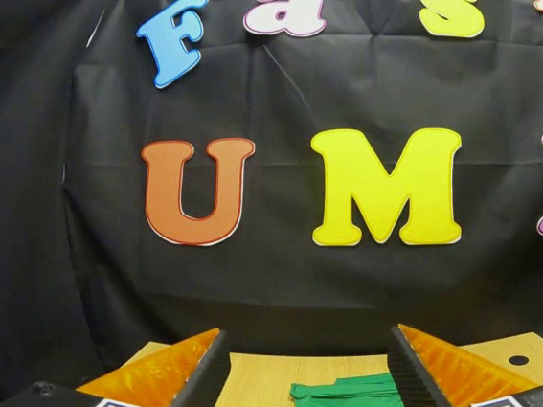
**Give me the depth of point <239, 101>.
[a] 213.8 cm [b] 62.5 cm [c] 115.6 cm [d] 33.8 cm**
[b]

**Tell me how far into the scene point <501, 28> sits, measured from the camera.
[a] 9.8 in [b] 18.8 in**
[b]

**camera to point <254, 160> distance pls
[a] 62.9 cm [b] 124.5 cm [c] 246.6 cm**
[a]

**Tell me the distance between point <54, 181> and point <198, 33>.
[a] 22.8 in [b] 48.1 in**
[a]

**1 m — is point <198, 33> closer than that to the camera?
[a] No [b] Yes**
[b]

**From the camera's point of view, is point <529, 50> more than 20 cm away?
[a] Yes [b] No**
[a]

